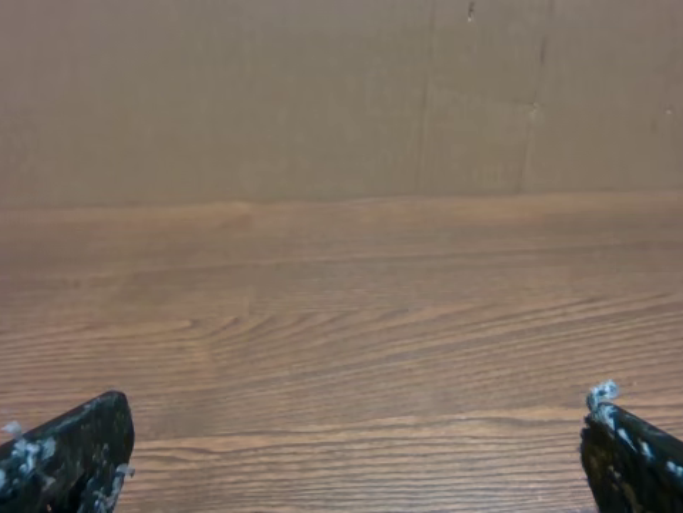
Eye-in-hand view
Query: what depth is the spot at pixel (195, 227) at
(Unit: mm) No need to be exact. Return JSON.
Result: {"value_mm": 552}
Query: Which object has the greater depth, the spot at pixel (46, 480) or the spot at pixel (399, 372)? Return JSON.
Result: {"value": "spot at pixel (399, 372)"}
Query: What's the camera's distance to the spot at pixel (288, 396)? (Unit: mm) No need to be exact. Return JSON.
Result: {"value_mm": 321}
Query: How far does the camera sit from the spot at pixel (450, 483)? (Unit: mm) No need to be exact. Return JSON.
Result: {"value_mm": 262}
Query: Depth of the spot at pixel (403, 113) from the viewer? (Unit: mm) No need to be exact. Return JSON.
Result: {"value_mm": 581}
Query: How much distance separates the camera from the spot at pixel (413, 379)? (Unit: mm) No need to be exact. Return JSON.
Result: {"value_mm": 334}
